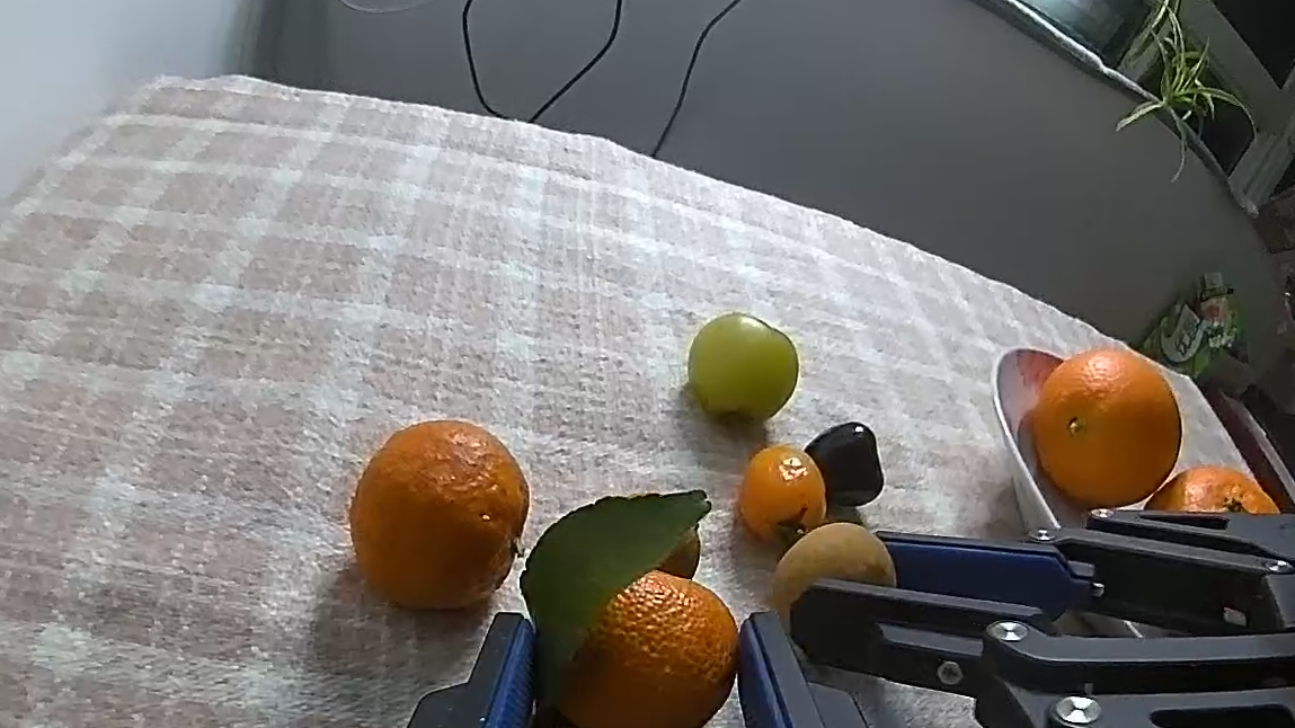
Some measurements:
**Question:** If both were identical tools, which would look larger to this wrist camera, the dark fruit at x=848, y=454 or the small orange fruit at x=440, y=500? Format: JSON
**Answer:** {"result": "the small orange fruit"}

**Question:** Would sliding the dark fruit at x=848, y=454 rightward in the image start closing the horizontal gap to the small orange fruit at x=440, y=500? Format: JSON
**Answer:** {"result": "no"}

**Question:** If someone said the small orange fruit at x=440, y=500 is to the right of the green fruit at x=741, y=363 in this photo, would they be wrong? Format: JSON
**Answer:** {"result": "yes"}

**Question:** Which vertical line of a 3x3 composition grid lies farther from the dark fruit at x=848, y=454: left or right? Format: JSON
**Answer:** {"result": "left"}

